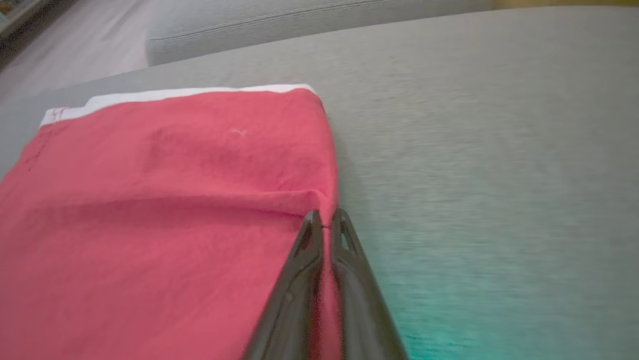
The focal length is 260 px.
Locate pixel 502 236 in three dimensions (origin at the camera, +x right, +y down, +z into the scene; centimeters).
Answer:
(8.0, 2.4, 10.9)

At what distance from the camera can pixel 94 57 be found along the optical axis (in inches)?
55.19

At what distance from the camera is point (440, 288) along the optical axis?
0.334 ft

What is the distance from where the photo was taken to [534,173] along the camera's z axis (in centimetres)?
12.3

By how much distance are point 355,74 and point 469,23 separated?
0.375 feet

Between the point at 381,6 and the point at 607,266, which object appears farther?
the point at 381,6

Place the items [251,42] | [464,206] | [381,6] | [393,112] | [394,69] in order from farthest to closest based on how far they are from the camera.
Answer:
[251,42]
[381,6]
[394,69]
[393,112]
[464,206]

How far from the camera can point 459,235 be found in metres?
0.112

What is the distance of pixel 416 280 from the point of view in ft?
0.343

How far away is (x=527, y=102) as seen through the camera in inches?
5.95

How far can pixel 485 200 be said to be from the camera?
0.120 meters

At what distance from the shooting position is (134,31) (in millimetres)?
1476

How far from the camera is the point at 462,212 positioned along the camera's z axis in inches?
4.63

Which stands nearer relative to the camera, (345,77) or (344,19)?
(345,77)

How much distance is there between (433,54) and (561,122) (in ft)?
0.320

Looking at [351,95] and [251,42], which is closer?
[351,95]

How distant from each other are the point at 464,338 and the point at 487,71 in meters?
0.167

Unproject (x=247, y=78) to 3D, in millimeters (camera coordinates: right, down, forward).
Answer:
(-61, -85, 224)

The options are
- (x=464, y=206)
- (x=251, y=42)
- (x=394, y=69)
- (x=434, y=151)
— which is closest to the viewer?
(x=464, y=206)

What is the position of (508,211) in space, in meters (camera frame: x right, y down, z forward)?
(0.086, 0.014, 0.115)

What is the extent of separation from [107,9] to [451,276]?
2.631 m

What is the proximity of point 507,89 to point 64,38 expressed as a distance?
2421 millimetres

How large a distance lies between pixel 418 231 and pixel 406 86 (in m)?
0.108
